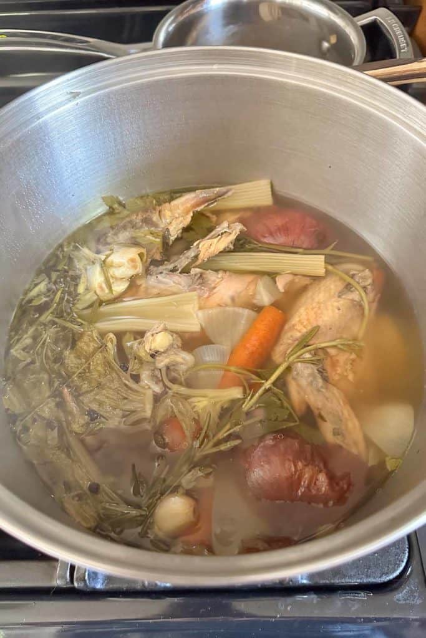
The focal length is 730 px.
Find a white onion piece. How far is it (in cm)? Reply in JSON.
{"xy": [226, 324], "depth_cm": 49.8}
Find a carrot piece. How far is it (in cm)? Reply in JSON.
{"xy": [255, 344], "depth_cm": 48.3}
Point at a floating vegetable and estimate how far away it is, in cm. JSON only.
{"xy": [267, 263], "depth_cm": 52.0}
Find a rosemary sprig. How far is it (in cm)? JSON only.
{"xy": [297, 356], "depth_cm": 47.2}
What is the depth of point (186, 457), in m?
0.44
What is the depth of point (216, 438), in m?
0.45
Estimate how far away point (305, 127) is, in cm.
51.3
